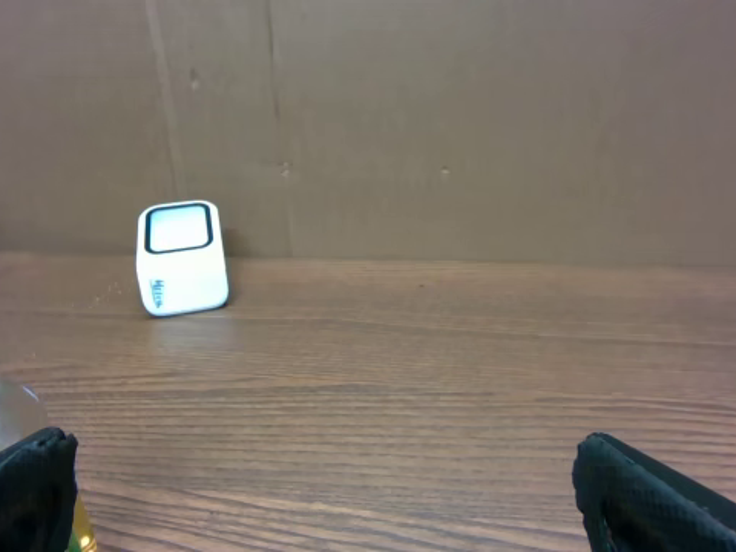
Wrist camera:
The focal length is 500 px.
Operator: Estimate how far from the lens pixel [568, 439] is.
a) 0.231 m
b) 0.354 m
Robot: b
Operator: If I'm looking through this camera, how far away is pixel [195, 468]?
a) 0.331 m
b) 0.157 m
Robot: a
Operator: please estimate depth for pixel [684, 414]
a) 0.377 m
b) 1.653 m
c) 0.789 m
d) 3.461 m
Robot: a
Operator: distance camera pixel [203, 322]
a) 0.761 m
b) 0.505 m
c) 0.336 m
d) 1.146 m
Robot: b
Operator: How far away does pixel [500, 356] sit from the point where this was shot?
a) 0.248 m
b) 0.445 m
c) 0.138 m
Robot: b
Operator: the camera and pixel [687, 42] more than 0.25 m apart?
a) Yes
b) No
Robot: a
